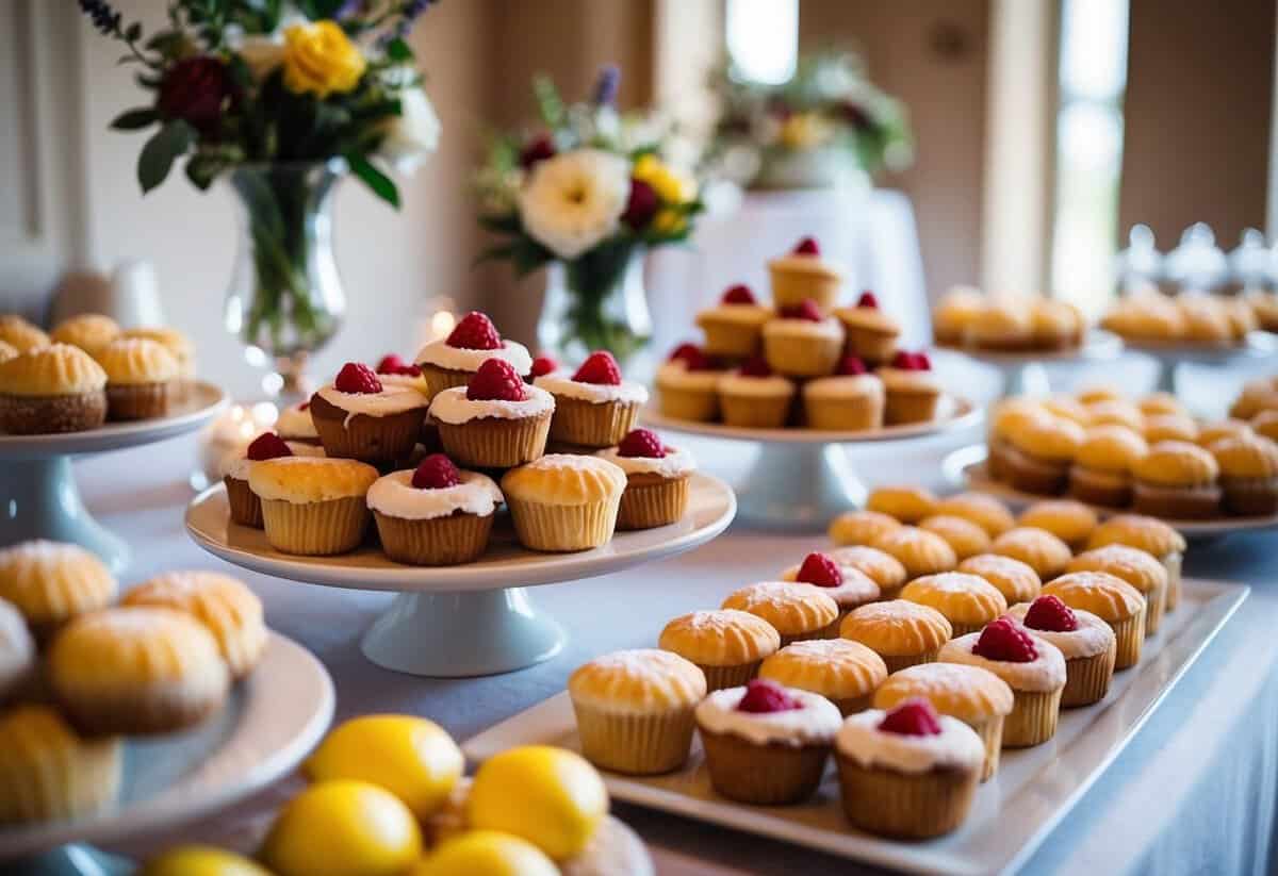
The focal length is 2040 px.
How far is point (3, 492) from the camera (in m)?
1.32
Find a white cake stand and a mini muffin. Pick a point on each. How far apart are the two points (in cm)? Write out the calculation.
White cake stand: pixel (462, 593), depth ~ 115.5 cm
Mini muffin: pixel (136, 671), depth ~ 79.1 cm
Gap across the image ~ 9.5 cm
Depth gap = 115.5 - 79.1 = 36.4 cm
Total distance = sqrt(gap across the image**2 + depth gap**2) = sqrt(9.5**2 + 36.4**2) = 37.6 cm
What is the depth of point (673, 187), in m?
1.72
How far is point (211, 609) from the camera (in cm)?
86.4
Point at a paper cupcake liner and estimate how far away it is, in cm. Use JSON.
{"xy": [905, 799], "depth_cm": 90.2}
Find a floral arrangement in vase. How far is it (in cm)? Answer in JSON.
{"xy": [586, 215], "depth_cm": 167.0}
